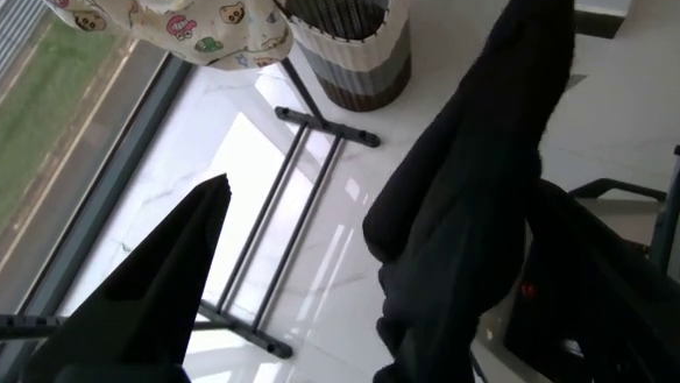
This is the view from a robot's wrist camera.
Prompt: Less than 2.9 m from the camera: is that where the spot at column 129, row 66 is?
Response: yes

Prompt: Less than 3 m from the camera: is that where the spot at column 79, row 262 is?
Response: yes

Prompt: Less than 1 m from the camera: is that where the spot at column 149, row 80 is?
Response: no

Prompt: Less than 2 m from the camera: is that where the spot at column 287, row 118 is?
Response: yes

Prompt: Less than 0.7 m from the camera: is that where the spot at column 207, row 160 is?
Response: no

Prompt: Less than 0.79 m from the camera: is that where the spot at column 271, row 84 is?
Response: no

Prompt: Compute the depth of the spot at column 318, row 221 in camera coordinates. No need to be exact.
Response: About 1.2 m from the camera.

